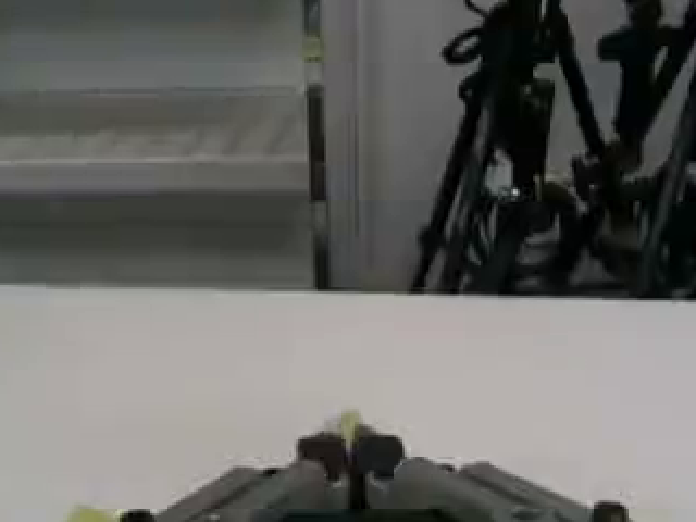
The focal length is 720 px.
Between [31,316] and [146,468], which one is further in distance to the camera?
[31,316]

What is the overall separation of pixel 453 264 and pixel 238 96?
1.462 ft

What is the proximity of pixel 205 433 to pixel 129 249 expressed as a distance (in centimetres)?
108.2

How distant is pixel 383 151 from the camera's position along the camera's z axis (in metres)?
1.375

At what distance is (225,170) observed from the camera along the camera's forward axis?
0.875 m

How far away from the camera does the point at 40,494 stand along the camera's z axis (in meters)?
0.279

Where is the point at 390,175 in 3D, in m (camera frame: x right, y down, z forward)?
(0.080, -0.163, 1.392)

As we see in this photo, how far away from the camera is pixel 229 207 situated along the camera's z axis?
1282 mm

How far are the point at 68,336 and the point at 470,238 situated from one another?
0.680 m

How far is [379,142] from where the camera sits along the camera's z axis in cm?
137.0

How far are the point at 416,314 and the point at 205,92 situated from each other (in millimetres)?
904

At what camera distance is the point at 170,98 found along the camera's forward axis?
46.07 inches

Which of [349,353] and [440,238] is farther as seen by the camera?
[440,238]

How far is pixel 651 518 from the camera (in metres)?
0.262

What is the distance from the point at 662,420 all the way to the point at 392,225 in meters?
1.109

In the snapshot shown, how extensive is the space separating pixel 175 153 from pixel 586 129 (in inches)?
22.19

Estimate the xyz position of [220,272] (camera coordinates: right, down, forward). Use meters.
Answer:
(-0.238, 0.023, 1.340)

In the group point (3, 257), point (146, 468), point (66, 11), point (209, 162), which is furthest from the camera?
point (3, 257)

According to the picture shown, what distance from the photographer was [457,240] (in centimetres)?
99.4

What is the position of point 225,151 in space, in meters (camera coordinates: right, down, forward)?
(-0.159, -0.141, 0.935)

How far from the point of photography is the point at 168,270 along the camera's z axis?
1.347 meters

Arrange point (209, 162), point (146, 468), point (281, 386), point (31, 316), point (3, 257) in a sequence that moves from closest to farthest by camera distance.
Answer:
1. point (146, 468)
2. point (281, 386)
3. point (31, 316)
4. point (209, 162)
5. point (3, 257)
